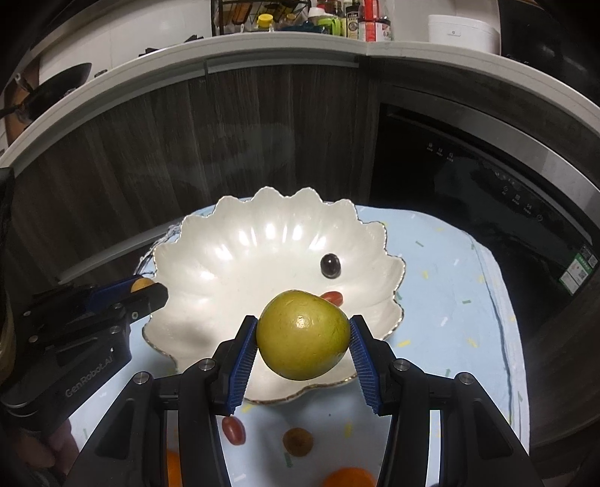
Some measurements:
<question>Let's figure out how wide the green fruit at column 302, row 333 is. [centimeters] Number only.</question>
<answer>4.2</answer>
<question>What's the depth of the green fruit at column 302, row 333 in this frame, in centimeters? Number only.</question>
<answer>9.2</answer>
